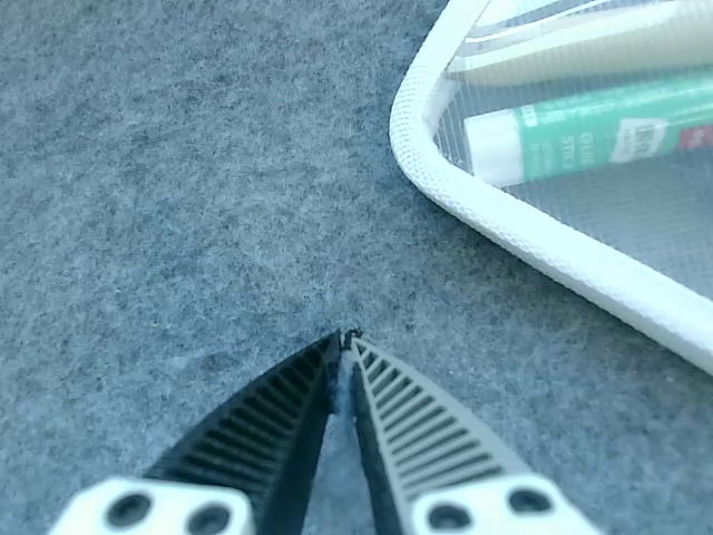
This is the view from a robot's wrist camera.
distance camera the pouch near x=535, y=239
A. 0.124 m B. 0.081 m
A.

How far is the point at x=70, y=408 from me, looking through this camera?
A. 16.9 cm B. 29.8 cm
A.

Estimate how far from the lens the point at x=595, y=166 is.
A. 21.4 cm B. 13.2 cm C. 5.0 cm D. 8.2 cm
B.

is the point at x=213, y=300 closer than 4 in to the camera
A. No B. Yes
A.

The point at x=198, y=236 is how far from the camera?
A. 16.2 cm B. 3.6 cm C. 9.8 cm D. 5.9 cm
A.

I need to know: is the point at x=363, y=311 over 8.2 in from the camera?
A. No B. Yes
A.

